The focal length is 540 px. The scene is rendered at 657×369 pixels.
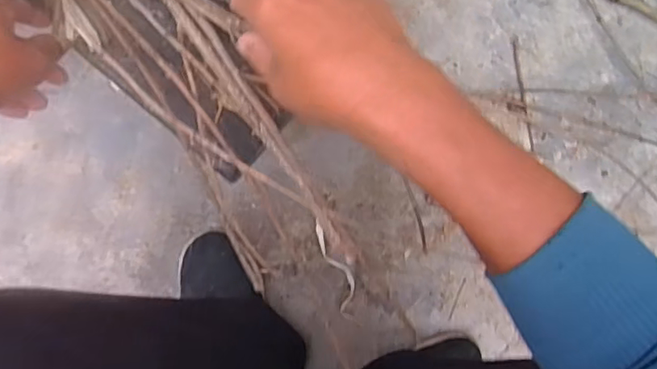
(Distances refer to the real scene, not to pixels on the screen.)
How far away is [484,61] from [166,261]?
1.772 ft

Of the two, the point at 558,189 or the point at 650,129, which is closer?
the point at 558,189

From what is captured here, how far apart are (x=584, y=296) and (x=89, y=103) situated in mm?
711

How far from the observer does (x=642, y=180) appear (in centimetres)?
80.1

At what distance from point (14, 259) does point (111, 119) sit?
23.2cm

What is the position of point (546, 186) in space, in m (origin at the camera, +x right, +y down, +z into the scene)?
(0.110, 0.001, 0.262)

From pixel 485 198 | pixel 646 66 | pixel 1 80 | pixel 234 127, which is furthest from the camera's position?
pixel 646 66

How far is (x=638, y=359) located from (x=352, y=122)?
0.175 m

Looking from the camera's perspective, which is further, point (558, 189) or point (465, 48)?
point (465, 48)

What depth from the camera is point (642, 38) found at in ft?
2.487

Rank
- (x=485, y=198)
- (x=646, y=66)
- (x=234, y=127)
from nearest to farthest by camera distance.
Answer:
1. (x=485, y=198)
2. (x=234, y=127)
3. (x=646, y=66)

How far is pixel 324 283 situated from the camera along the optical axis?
2.699 feet

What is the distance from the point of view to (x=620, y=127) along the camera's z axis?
2.589ft

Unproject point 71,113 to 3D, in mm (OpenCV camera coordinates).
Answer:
(-340, -100, 787)

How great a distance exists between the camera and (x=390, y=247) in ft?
2.669

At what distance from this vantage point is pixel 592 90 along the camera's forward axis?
0.780m

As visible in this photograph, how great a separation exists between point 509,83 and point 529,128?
0.077 meters

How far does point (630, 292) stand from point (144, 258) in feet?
2.274

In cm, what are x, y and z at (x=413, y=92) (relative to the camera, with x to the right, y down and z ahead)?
(4.3, -4.7, 26.7)

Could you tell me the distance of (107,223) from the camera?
810mm

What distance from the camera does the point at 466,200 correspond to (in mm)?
262

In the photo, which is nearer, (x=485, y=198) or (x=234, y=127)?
(x=485, y=198)

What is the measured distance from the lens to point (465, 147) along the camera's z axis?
260mm
